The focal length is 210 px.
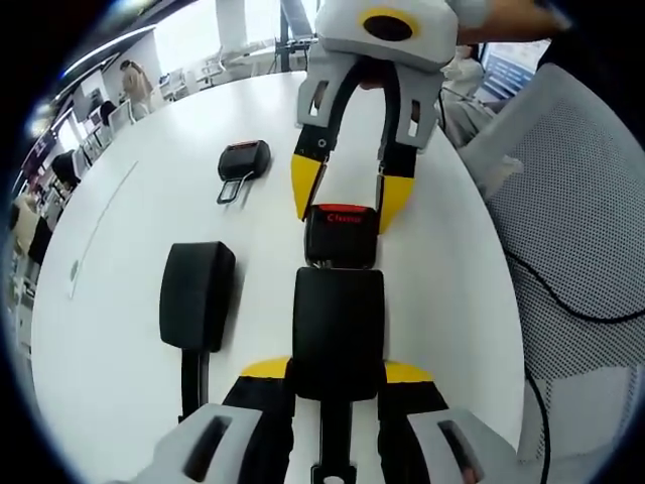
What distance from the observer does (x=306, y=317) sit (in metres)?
0.104

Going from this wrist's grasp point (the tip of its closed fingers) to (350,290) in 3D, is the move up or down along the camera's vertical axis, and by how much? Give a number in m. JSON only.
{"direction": "up", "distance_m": 0.042}

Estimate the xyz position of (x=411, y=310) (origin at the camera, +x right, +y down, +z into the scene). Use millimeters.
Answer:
(57, 37, 140)

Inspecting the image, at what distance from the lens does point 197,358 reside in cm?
11.4

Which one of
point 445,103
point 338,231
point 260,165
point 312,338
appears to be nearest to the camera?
point 312,338

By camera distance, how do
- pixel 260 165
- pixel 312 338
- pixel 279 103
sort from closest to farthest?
pixel 312 338, pixel 260 165, pixel 279 103

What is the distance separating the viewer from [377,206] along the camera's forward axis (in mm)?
154

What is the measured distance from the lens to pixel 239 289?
14.4 cm

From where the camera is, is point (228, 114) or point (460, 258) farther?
point (228, 114)

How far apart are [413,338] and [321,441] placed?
3.55 inches

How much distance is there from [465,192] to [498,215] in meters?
0.048

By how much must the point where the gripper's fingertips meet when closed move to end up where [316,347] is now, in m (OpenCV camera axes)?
(-0.011, -0.015, -0.018)

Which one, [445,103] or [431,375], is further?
[445,103]

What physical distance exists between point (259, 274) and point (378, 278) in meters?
0.087

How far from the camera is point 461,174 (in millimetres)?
215

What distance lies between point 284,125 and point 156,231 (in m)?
0.218

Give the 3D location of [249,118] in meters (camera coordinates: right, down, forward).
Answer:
(-0.134, -0.229, 0.275)

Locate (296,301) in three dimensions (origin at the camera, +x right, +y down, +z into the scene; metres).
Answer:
(-0.018, 0.023, 0.107)

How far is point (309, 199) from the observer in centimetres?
15.2

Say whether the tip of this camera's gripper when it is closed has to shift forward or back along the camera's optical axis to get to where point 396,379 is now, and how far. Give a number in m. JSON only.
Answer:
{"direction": "back", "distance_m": 0.036}

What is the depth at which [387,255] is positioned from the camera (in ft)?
0.525

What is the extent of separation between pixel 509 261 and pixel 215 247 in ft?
0.865

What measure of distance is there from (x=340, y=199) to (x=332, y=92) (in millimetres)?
95

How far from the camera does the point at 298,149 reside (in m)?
0.132

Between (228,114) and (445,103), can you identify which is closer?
(228,114)

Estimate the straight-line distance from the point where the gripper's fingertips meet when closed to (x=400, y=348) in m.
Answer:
0.044

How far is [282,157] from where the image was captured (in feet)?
0.708
